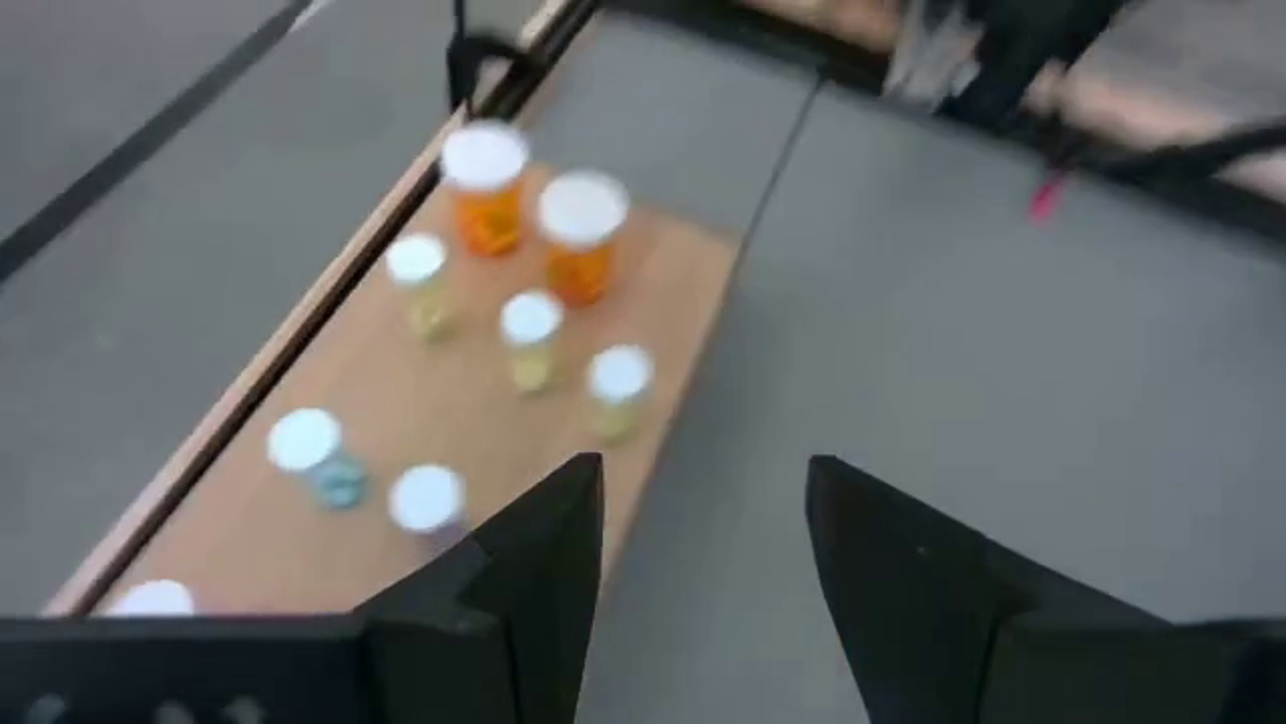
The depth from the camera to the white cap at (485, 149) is 34.0 centimetres.
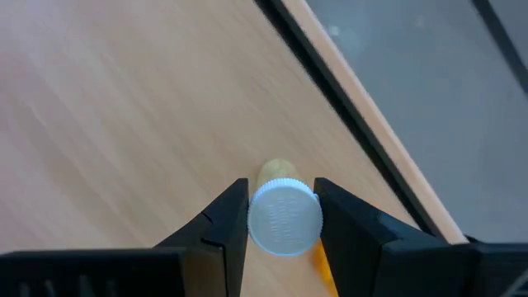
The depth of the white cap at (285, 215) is 8.9 centimetres.
